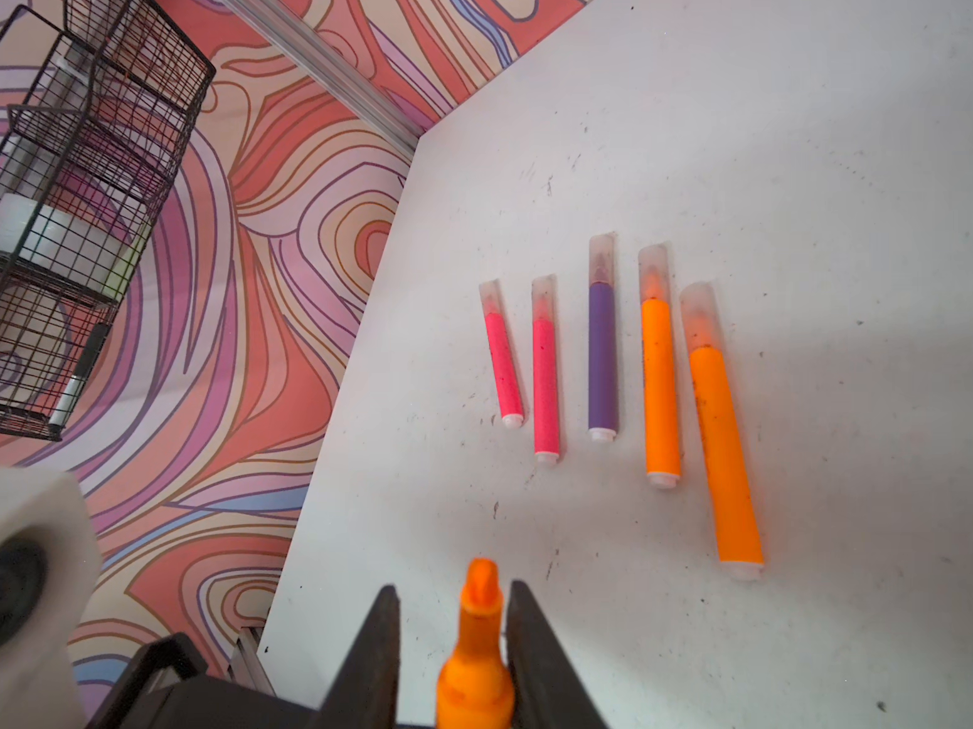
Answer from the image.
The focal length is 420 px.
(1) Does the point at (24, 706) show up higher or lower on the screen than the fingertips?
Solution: Lower.
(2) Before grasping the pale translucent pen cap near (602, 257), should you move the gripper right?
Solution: Yes.
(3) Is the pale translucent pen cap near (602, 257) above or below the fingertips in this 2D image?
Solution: Above.
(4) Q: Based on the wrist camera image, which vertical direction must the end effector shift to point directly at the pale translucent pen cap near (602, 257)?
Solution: Up.
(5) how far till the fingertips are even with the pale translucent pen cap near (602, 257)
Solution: 22.4 cm.
